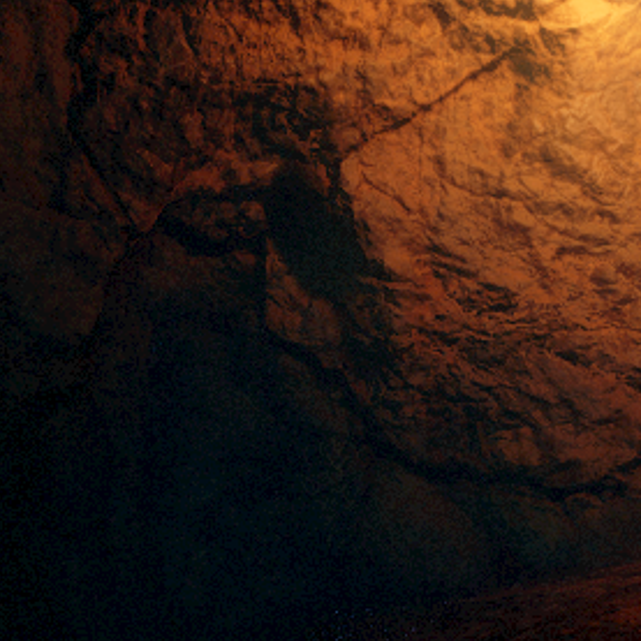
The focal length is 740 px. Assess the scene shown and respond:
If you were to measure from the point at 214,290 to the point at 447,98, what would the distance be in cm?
267

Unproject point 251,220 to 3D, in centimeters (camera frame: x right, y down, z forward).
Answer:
(-62, -88, 655)

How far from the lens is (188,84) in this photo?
17.3 feet

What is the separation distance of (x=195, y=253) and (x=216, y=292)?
52 centimetres

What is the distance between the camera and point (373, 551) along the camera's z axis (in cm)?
646

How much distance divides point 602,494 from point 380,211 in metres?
2.95

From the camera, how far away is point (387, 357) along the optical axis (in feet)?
22.0

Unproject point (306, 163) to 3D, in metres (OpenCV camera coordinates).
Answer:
(-0.12, -1.33, 6.28)

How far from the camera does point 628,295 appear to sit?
646 centimetres

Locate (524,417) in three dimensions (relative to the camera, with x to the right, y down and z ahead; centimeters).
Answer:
(176, 85, 648)

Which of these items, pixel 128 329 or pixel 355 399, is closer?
pixel 128 329

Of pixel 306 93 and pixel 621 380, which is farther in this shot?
pixel 621 380

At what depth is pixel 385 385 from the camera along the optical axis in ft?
22.2

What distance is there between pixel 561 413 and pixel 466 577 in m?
1.60

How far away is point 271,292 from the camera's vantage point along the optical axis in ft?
22.5

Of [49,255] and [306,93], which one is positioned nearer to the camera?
[49,255]

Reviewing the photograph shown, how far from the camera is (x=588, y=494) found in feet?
19.6

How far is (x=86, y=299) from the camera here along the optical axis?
510cm

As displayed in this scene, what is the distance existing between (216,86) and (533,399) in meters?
3.73

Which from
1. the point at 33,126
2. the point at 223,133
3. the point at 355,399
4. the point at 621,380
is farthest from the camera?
the point at 355,399

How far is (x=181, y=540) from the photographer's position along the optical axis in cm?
650

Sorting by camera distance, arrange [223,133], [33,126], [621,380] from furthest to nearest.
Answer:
[621,380], [223,133], [33,126]

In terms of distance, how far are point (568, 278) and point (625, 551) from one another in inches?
91.5
